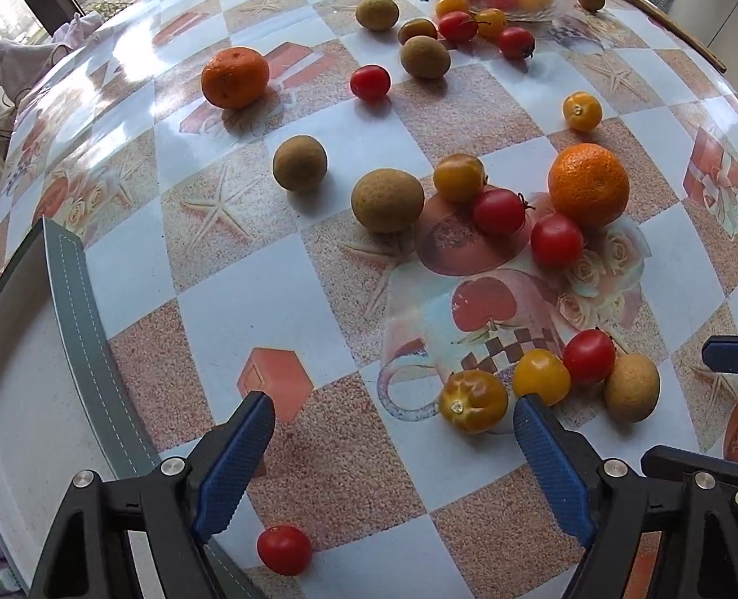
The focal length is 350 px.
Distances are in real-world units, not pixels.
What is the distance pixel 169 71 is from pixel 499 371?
29.3 centimetres

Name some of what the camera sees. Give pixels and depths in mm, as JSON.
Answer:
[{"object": "lone red tomato", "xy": [283, 549], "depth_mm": 100}]

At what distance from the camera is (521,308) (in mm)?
129

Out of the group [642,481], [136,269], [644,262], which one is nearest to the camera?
[642,481]

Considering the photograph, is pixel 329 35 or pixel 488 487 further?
pixel 329 35

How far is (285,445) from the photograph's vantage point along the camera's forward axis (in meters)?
0.12

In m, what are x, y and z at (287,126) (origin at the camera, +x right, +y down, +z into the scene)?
(-0.043, -0.089, 0.160)

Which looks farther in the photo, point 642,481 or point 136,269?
point 136,269

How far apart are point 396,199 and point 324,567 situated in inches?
5.90

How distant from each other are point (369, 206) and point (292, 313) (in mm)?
52

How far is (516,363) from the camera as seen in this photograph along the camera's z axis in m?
0.12

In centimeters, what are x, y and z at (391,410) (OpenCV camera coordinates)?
(0.8, 4.1, 12.5)

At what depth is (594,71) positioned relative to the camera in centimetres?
15.7

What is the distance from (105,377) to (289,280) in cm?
11.0

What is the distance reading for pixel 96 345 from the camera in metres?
0.14

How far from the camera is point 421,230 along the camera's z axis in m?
0.14

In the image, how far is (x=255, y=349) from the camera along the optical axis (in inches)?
5.31

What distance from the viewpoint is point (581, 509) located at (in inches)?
2.23
